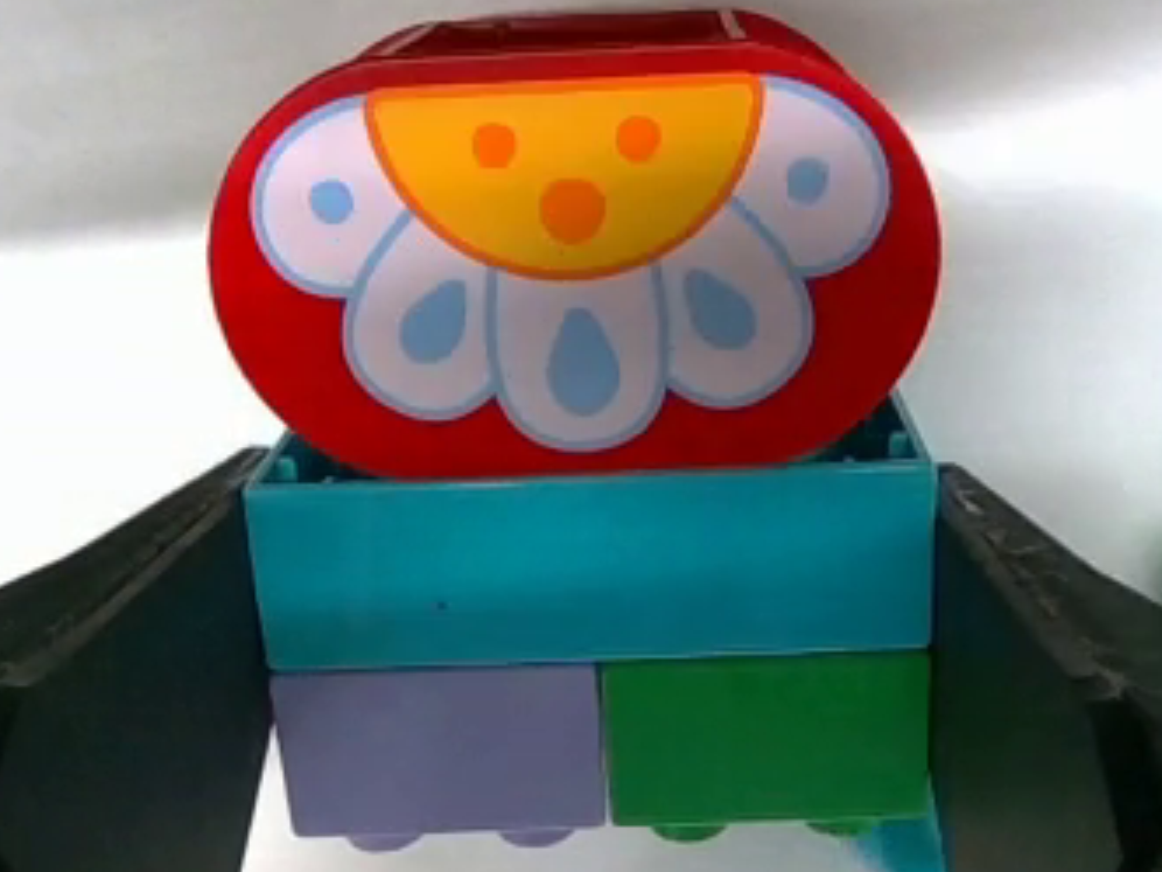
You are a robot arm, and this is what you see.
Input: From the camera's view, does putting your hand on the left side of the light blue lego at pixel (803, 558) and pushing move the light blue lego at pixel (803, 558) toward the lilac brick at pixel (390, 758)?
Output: No.
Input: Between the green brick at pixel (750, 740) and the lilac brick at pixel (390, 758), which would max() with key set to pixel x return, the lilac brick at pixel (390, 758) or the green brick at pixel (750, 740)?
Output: The green brick.
